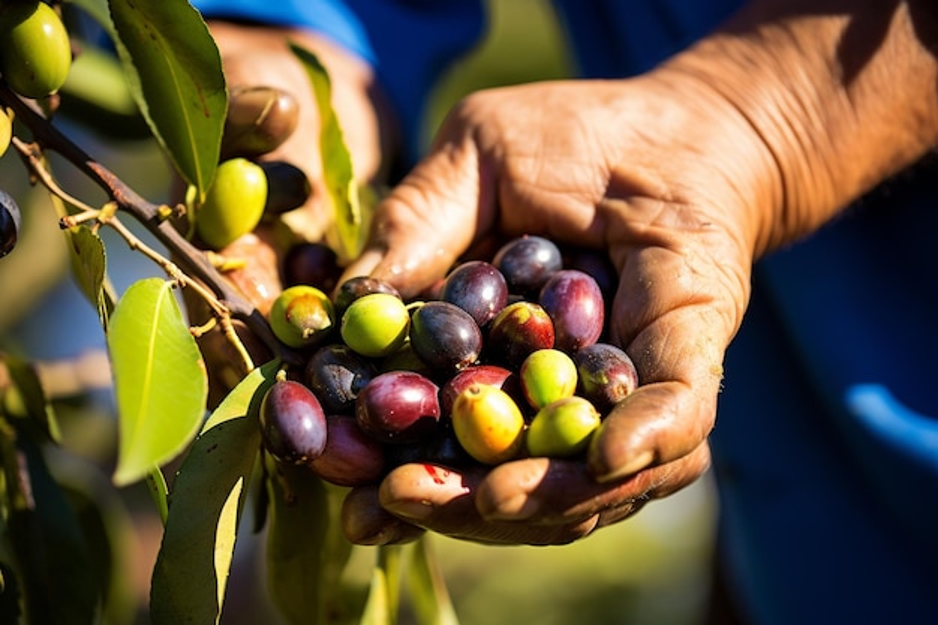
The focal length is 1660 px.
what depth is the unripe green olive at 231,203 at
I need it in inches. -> 16.2
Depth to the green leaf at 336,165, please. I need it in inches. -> 17.0
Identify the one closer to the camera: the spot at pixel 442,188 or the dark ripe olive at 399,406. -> dark ripe olive at 399,406
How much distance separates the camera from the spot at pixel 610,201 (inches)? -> 17.3
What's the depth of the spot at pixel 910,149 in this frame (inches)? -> 19.0
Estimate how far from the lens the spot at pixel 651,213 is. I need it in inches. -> 16.8
